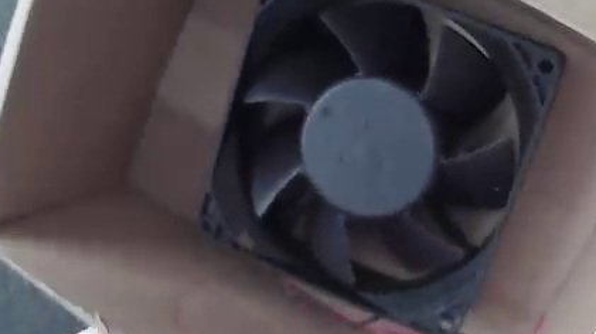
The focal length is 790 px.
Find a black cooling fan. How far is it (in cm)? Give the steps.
Pixel: (378, 150)
Opposite edges: (315, 283), (422, 5)
Apparent span = √((422 − 315)² + (283 − 5)²) = 298 px
Real span ≈ 9.2 cm
Depth = focal length × real span / apparent span = 790 × 9.2 / 298 = 24.4 cm
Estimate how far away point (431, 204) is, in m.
0.239
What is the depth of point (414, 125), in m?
0.221
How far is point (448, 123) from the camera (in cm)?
22.9
